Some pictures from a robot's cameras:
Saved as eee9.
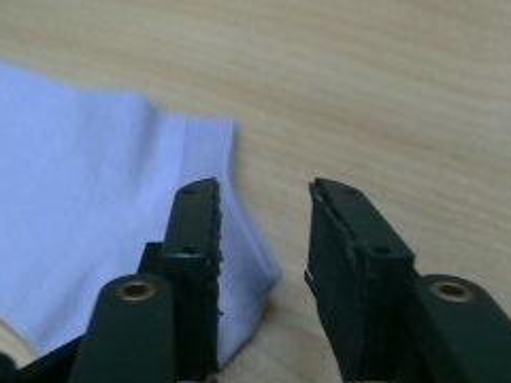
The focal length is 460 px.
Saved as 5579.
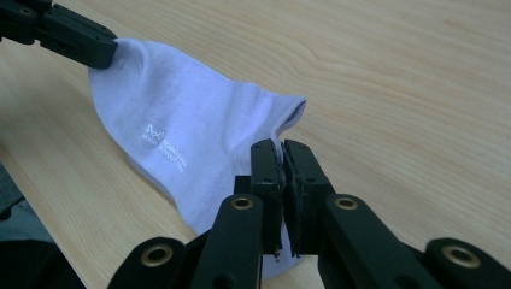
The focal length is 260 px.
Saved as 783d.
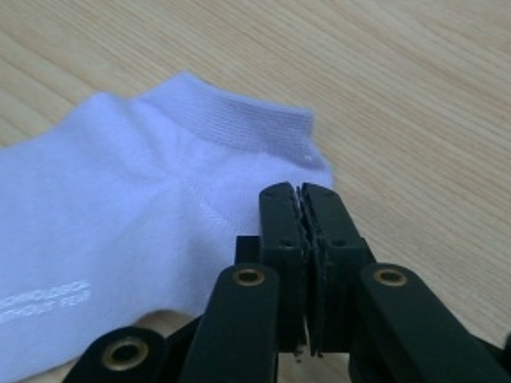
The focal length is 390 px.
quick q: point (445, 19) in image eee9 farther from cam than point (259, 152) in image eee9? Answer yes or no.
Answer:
yes
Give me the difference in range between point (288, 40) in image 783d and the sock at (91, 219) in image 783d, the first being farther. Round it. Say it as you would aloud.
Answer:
two inches
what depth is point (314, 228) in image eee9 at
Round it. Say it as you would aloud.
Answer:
four inches
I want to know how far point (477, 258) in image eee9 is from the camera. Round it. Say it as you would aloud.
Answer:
five inches
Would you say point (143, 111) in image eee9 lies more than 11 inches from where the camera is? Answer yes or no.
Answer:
no
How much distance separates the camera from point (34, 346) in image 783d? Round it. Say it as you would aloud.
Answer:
four inches
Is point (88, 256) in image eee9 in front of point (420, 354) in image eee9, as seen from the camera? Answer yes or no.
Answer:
no
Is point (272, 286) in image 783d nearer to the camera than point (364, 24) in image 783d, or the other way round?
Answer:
point (272, 286) in image 783d
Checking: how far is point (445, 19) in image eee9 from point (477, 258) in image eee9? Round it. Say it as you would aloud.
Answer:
four inches
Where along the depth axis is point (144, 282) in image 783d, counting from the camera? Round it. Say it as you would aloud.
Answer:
four inches
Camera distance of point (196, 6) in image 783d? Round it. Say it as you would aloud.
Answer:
seven inches
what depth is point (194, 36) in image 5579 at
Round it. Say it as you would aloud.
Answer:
eleven inches
